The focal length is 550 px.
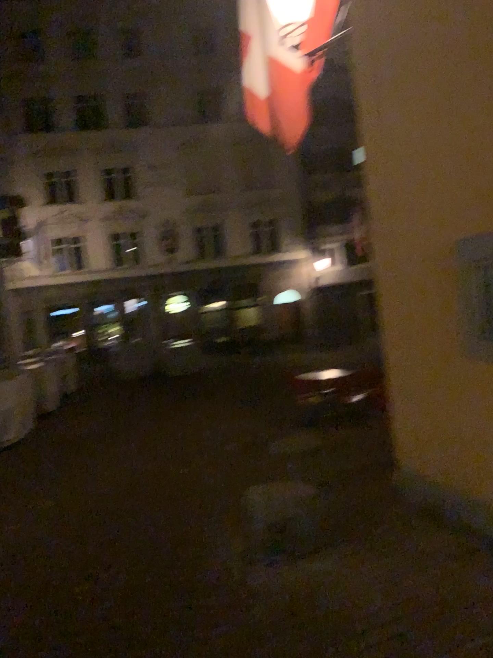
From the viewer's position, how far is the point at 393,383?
3998 millimetres

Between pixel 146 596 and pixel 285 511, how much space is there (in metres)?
1.01

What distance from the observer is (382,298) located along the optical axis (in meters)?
4.02

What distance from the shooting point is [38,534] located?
13.7 feet

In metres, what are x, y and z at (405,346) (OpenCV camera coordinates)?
(1.12, 0.18, 3.81)

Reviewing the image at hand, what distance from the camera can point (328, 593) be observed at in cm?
296

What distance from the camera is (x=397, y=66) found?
3.51m

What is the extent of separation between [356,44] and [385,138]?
0.80 meters

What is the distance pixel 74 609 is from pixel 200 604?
714mm

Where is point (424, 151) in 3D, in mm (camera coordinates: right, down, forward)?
(1097, -1046, 3367)

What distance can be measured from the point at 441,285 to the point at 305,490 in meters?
1.62

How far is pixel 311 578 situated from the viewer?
315 centimetres

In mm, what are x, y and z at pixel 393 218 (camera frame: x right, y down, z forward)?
(1018, -712, 3777)

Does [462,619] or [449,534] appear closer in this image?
[462,619]

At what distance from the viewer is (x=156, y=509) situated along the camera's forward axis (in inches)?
178

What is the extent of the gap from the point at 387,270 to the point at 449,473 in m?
1.43

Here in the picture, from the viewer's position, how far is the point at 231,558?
11.8ft

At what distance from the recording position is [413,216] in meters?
3.55

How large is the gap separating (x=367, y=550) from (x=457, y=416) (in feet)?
3.29
